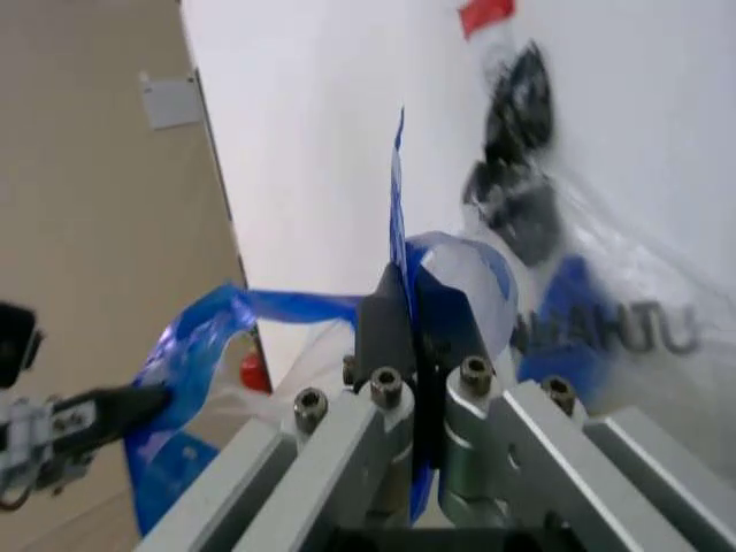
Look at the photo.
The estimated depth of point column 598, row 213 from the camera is 12.4 inches.
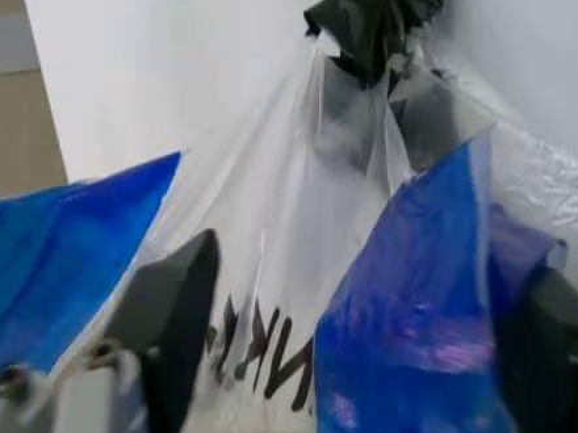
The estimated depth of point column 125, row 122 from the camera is 23.5 inches.
